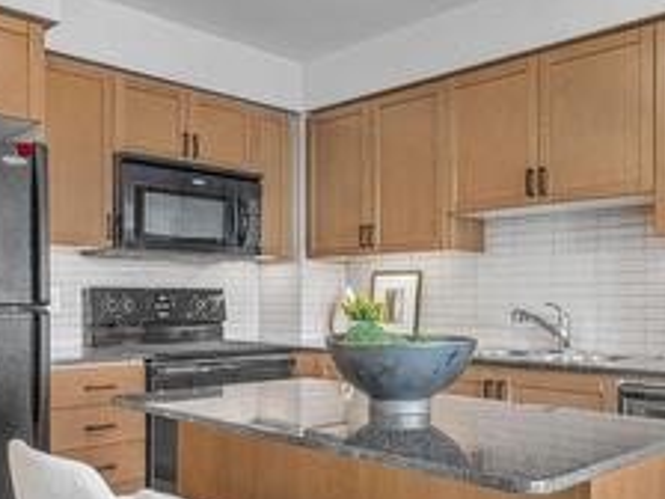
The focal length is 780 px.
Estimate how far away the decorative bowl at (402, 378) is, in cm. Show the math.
Opposite edges: (328, 347), (476, 347)
Actual span ≈ 27.9 cm
Span in pixels = 476 - 328 = 148 px
Distance from the camera = focal length * actual span / span in pixels = 780 * 27.9 / 148 = 147.0 cm
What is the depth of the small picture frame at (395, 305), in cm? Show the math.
Opposite edges: (398, 270), (399, 332)
Actual span ≈ 33.3 cm
Span in pixels = sqrt((399 - 398)^2 + (332 - 270)^2) = 62 px
Distance from the camera = focal length * actual span / span in pixels = 780 * 33.3 / 62 = 418.9 cm
